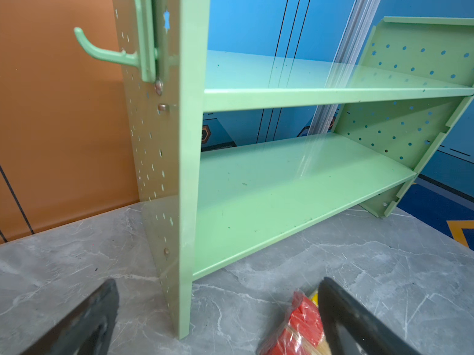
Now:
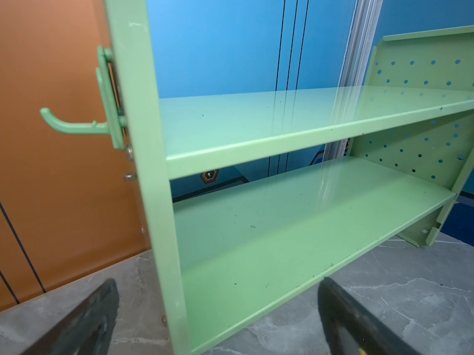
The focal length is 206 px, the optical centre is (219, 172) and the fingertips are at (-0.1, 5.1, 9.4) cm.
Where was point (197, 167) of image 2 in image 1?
[227, 104]
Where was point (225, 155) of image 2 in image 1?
[250, 97]
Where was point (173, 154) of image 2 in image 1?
[208, 89]
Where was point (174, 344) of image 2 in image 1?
[181, 266]
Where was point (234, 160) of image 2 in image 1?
[255, 106]
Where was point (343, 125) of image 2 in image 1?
[344, 89]
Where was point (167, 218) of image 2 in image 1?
[196, 152]
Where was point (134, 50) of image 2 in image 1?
out of view
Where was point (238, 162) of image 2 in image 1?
[258, 108]
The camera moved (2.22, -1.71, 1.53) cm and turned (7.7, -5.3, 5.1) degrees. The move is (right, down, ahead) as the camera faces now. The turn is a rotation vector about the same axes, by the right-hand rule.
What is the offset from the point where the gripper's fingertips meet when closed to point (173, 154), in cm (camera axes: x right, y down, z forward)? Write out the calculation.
In image 1: (208, 89)
Lens distortion: small
Corrected for the turn = (208, 89) rotated by (-7.7, 5.3, -5.1) degrees = (221, 120)
Parallax in x = 221 − 173 = 48 px
Pixels from centre = 221 − 219 = 2 px
Depth = (focal length × move right − pixels from centre × move ahead) ÷ parallax = (206 × 2.22 − 2 × 1.53) ÷ 48 = (457.32 − 3.06) ÷ 48 = 454.26 ÷ 48 = 9.5 cm
Right of the camera = (x − centre x) × depth ÷ focal length = (173 − 219) × 9.5 ÷ 206 = -2.1 cm
Down from the camera = (y − centre y) × depth ÷ focal length = (154 − 172) × 9.5 ÷ 206 = -0.8 cm
From the fingertips = (right, down, depth) − fingertips = (-2.1, -0.8, 9.5) − (-0.1, 5.1, 9.4) = (-2.0, -5.9, 0.1) cm
Would closing now pinch that exact spot? no
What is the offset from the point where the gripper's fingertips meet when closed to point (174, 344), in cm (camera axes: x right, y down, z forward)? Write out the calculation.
In image 1: (181, 266)
Lens distortion: small
Corrected for the turn = (181, 266) rotated by (-7.7, 5.3, -5.1) degrees = (209, 303)
Parallax in y = 303 − 344 = -41 px
Pixels from centre = 303 − 172 = 131 px
Depth = (focal length × move down − pixels from centre × move ahead) ÷ parallax = (206 × (-1.71) − 131 × 1.53) ÷ (-41) = (-352.26 − 200.43) ÷ (-41) = -552.69 ÷ (-41) = 13.5 cm
Right of the camera ≈ -2.9 cm
Down from the camera ≈ 10.6 cm
From the fingertips = (right, down, depth) − fingertips = (-2.9, 10.6, 13.5) − (-0.1, 5.1, 9.4) = (-2.8, 5.5, 4.1) cm
Would closing now pinch that exact spot? no
